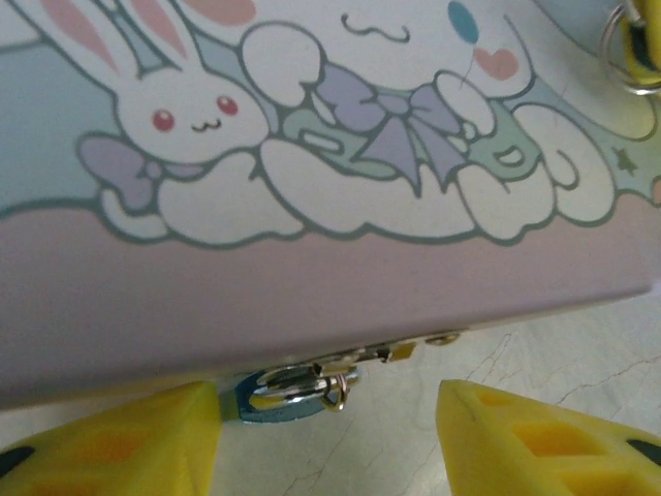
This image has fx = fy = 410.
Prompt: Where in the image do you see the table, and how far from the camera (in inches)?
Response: (537, 346), 5.8 inches

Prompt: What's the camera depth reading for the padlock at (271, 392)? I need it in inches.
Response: approx. 3.1 inches

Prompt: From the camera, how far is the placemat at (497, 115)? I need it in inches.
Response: placemat not found

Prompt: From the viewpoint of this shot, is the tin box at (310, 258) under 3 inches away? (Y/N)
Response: Y

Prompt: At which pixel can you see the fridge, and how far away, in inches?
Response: not visible

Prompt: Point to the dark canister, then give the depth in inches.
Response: dark canister not found

